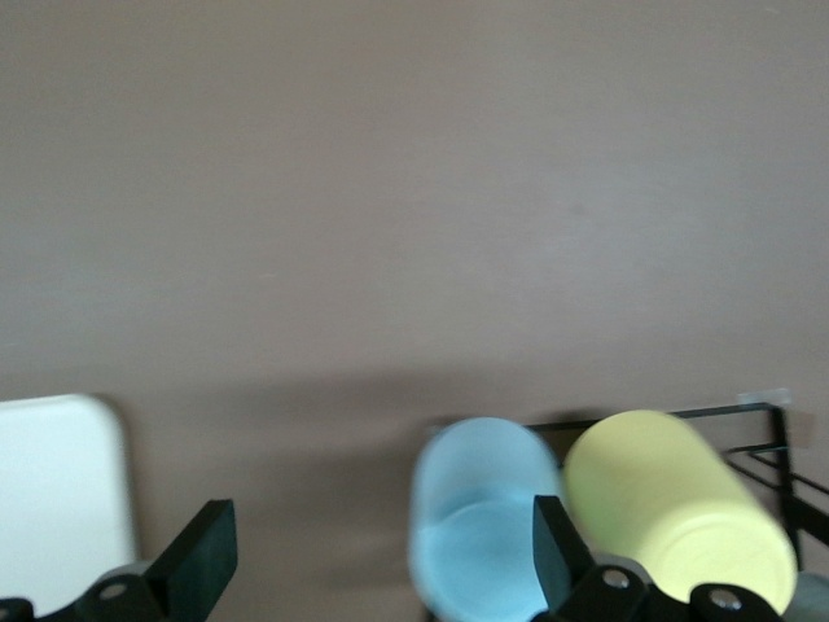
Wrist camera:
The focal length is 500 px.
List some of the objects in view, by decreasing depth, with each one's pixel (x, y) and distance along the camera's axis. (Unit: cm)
white cutting board: [66, 521]; 37.0 cm
yellow plastic cup: [644, 486]; 20.3 cm
light blue plastic cup: [477, 482]; 19.2 cm

